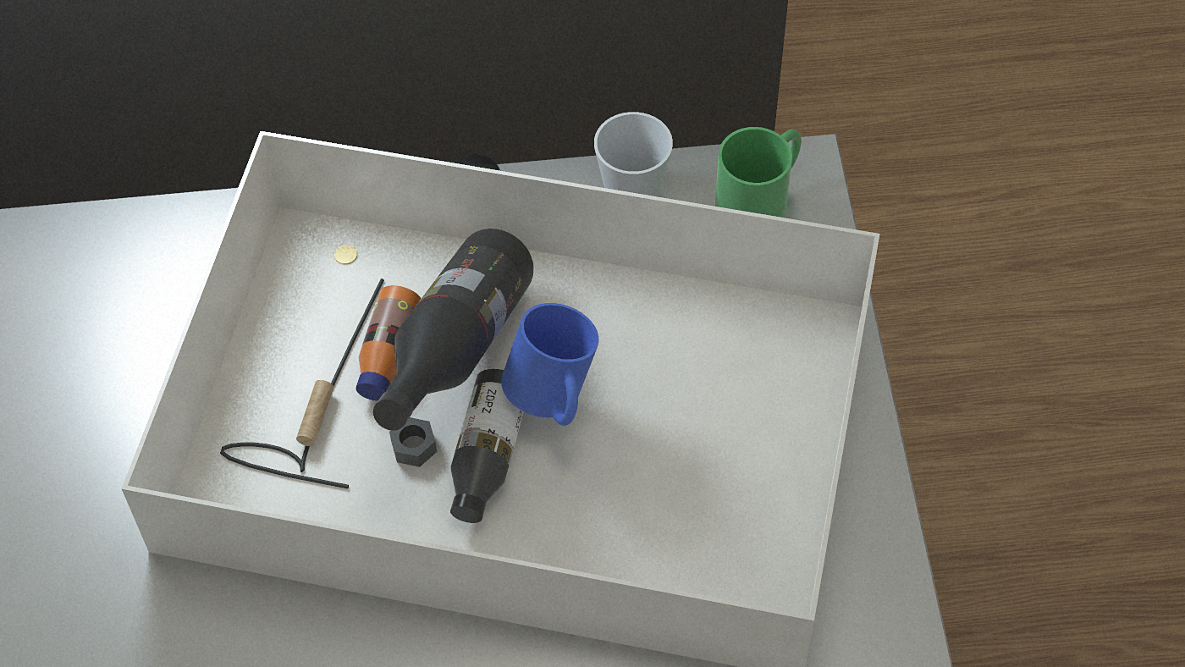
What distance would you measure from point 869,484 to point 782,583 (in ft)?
0.437

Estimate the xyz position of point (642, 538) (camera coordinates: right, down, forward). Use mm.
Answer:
(46, 186, 1826)

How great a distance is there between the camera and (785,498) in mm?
1847

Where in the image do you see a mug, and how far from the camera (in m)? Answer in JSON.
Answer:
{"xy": [545, 374], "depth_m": 1.798}

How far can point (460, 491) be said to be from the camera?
1814 millimetres

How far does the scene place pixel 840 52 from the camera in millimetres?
2993

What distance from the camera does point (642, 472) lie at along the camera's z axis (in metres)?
1.863

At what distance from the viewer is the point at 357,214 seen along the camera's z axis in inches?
79.34

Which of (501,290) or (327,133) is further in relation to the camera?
(327,133)

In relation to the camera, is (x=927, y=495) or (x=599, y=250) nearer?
(x=599, y=250)

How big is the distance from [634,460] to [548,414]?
0.318 ft

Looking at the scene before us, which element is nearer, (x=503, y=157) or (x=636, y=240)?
(x=636, y=240)

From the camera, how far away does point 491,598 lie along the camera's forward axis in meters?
1.751

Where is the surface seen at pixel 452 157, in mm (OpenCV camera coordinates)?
(-178, -224, 2556)

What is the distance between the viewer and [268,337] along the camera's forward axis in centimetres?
194.9

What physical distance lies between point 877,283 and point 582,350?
1.004 meters

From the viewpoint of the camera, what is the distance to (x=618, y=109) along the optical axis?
98.90 inches

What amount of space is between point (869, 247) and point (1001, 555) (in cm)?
79.4
